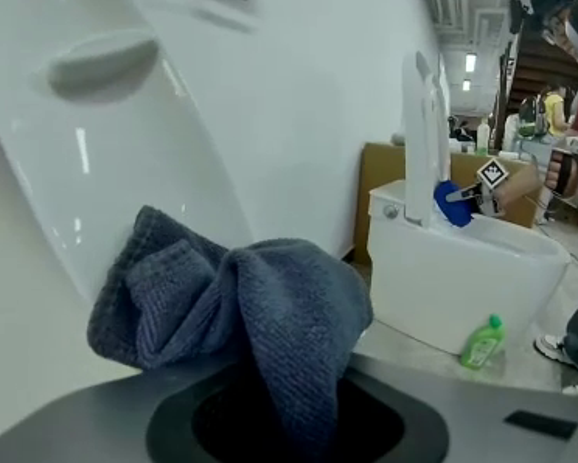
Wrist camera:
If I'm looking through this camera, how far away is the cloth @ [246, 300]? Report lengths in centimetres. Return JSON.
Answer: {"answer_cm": 8.5}
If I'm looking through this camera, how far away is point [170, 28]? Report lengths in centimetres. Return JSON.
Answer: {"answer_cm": 31.9}
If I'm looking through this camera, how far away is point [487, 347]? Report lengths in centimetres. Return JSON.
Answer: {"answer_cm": 55.6}
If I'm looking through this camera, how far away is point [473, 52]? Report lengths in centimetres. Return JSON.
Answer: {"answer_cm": 316.7}
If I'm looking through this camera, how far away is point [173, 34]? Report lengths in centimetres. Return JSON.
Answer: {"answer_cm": 32.8}
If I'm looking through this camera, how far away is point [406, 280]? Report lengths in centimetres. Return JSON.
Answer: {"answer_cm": 74.0}
